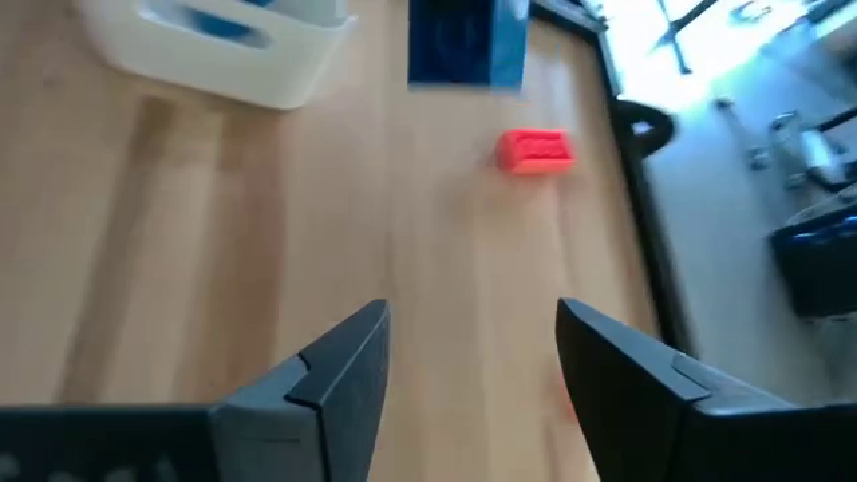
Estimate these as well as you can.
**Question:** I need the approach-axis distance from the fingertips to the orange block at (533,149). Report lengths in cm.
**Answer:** 27.2 cm

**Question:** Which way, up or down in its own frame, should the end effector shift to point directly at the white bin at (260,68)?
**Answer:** up

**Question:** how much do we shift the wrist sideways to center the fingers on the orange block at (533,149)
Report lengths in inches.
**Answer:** right: 2.8 in

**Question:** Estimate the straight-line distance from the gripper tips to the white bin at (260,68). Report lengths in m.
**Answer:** 0.217 m

